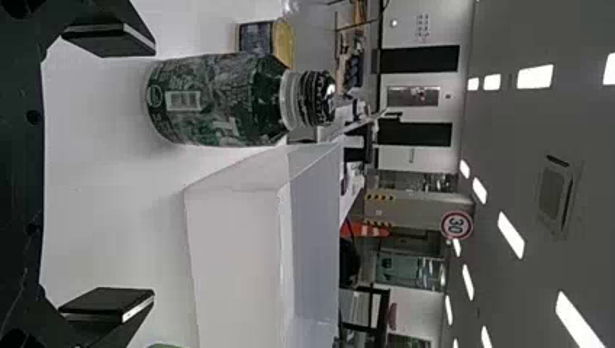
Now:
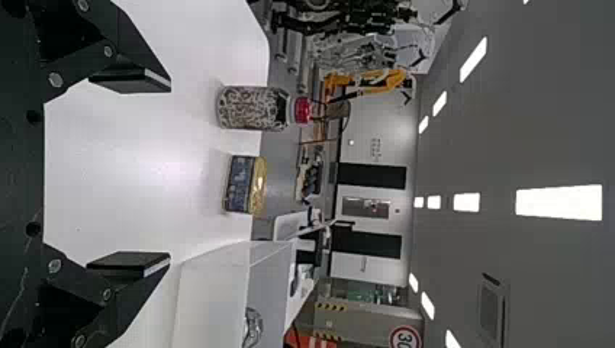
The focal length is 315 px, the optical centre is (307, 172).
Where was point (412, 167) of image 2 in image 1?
[466, 44]
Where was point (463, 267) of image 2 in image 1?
[523, 150]
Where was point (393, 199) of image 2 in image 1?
[444, 84]
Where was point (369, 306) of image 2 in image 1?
[417, 194]
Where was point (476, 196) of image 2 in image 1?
[548, 68]
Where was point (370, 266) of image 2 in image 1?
[418, 156]
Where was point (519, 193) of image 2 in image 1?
[610, 58]
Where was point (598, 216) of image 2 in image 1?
out of view
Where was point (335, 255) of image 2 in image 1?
[383, 149]
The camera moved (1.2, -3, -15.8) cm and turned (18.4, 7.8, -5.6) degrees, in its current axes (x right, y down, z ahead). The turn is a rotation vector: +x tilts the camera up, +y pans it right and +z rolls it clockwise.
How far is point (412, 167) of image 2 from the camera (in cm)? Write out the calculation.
Match in image 1: (466, 44)
Lens distortion: small
Without the rotation = (466, 44) rotated by (-18.4, -7.8, 5.6) degrees = (413, 167)
Parallax in x = 413 - 412 = 1 px, too small to triangulate
Depth ≈ 948.3 cm
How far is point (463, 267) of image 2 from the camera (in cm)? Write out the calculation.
Match in image 1: (523, 150)
Lens distortion: small
Without the rotation = (523, 150) rotated by (-18.4, -7.8, 5.6) degrees = (468, 269)
Parallax in x = 468 - 463 = 5 px, too small to triangulate
Depth ≈ 511.8 cm
